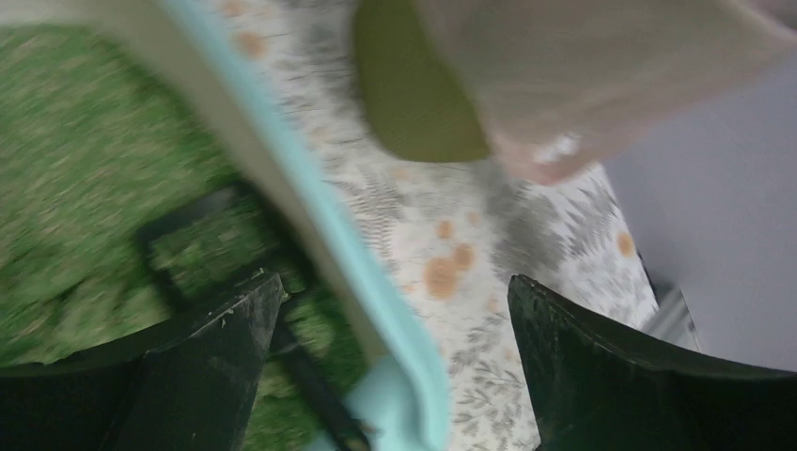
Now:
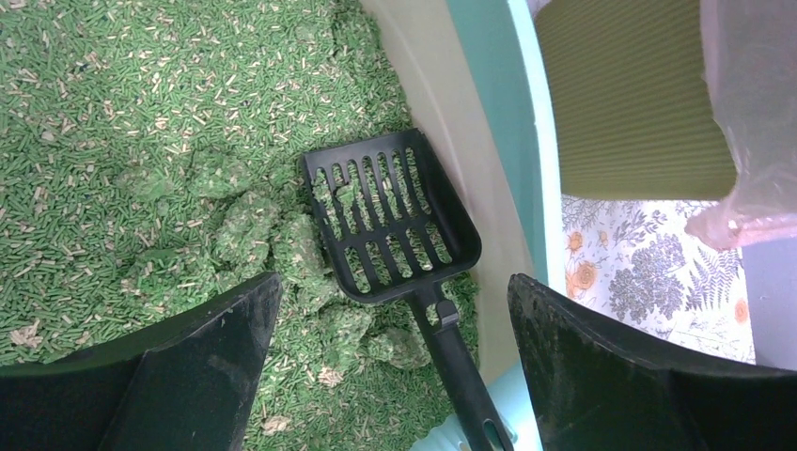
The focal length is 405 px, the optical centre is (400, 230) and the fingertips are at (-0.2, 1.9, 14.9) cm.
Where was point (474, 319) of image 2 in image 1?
[350, 331]
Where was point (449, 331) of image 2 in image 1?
[299, 356]
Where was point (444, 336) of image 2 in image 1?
[297, 362]
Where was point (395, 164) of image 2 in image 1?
[232, 215]
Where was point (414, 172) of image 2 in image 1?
[254, 216]
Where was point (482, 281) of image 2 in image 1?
[339, 297]
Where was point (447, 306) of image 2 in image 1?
[287, 336]
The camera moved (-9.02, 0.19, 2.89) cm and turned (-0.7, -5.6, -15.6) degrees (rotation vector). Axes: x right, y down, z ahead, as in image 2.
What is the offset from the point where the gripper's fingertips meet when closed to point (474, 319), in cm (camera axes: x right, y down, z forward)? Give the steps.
Same point in image 1: (350, 331)
Lens distortion: small
Without the rotation = (350, 331) rotated by (0.7, 5.6, 15.6) degrees = (365, 313)
Shift in x = 365 - 474 = -109 px
Pixels from centre = 365 - 400 = -35 px
Depth = (focal length * move right - pixels from centre * move ahead) / shift = (405 * (-9.02) - (-35) * 2.89) / (-109) = (-3653.1 - (-101.15)) / (-109) = -3551.95 / (-109) = 32.6 cm
Right of the camera = (x - centre x) * depth / focal length = (474 - 400) * 32.6 / 405 = 6.0 cm
Down from the camera = (y - centre y) * depth / focal length = (319 - 230) * 32.6 / 405 = 7.2 cm
Offset = (right, down, depth) - fingertips = (6.0, 7.2, 32.6) - (-0.2, 1.9, 14.9) = (6.2, 5.3, 17.7) cm
Between the fingers? no
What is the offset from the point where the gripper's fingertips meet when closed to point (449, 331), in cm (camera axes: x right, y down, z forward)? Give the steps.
Same point in image 1: (299, 356)
Lens distortion: small
Without the rotation = (299, 356) rotated by (0.7, 5.6, 15.6) degrees = (312, 322)
Shift in x = 312 - 449 = -137 px
Pixels from centre = 312 - 400 = -88 px
Depth = (focal length * move right - pixels from centre * move ahead) / shift = (405 * (-9.02) - (-88) * 2.89) / (-137) = (-3653.1 - (-254.32)) / (-137) = -3398.78 / (-137) = 24.8 cm
Right of the camera = (x - centre x) * depth / focal length = (449 - 400) * 24.8 / 405 = 3.0 cm
Down from the camera = (y - centre y) * depth / focal length = (331 - 230) * 24.8 / 405 = 6.2 cm
Offset = (right, down, depth) - fingertips = (3.0, 6.2, 24.8) - (-0.2, 1.9, 14.9) = (3.2, 4.3, 9.9) cm
Between the fingers? no
